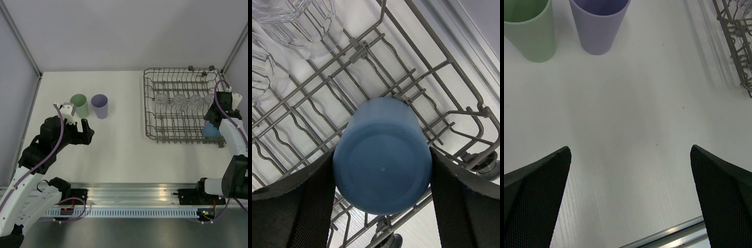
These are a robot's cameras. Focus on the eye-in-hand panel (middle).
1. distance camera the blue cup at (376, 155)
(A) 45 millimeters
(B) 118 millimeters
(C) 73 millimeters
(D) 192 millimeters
B
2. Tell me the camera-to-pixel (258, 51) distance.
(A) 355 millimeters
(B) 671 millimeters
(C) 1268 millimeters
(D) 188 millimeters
D
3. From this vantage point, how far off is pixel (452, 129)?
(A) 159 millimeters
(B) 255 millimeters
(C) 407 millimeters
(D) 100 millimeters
B
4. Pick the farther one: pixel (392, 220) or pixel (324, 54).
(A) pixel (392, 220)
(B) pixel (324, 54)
B
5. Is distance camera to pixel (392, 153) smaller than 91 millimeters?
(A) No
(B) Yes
A
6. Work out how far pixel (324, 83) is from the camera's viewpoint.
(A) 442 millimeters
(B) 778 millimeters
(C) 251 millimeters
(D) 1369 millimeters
C
